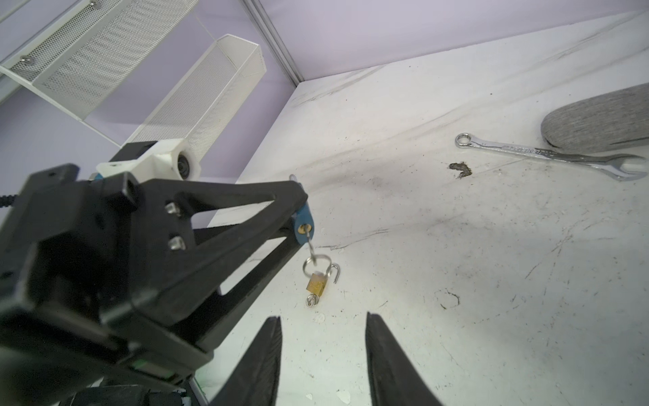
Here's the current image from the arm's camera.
Moving straight along its axis, the tool tip reaches the level of the small brass lock at (317, 283) after 184 mm.
Lining my fingers up with the small brass lock at (317, 283) takes a sideways move of 2 mm left.
